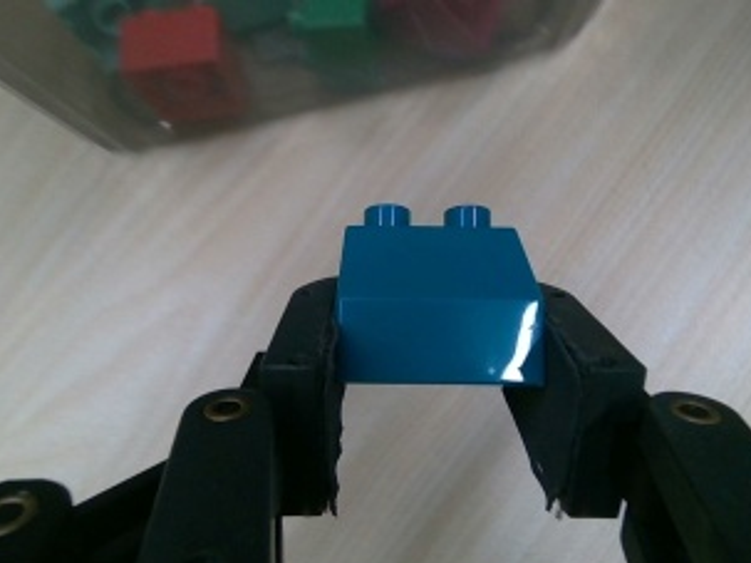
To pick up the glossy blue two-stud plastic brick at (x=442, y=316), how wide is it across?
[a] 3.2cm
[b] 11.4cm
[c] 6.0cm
a
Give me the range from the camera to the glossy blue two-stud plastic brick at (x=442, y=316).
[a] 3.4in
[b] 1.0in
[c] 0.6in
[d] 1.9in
a
